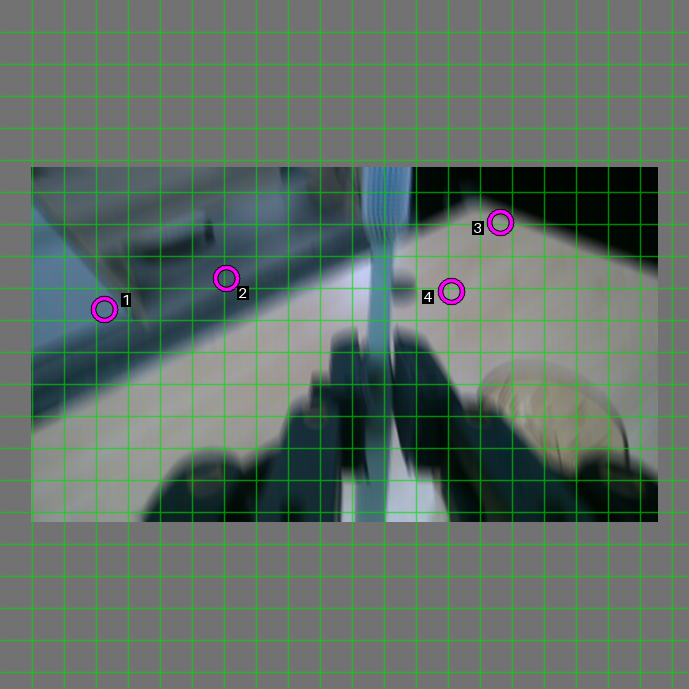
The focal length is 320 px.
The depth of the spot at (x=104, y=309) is 128 cm.
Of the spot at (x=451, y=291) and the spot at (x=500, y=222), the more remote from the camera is the spot at (x=500, y=222).
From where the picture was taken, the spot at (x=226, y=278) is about 152 cm away.
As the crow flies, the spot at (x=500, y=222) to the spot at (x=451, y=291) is 18 cm.
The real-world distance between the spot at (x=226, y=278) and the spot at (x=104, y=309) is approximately 51 cm.
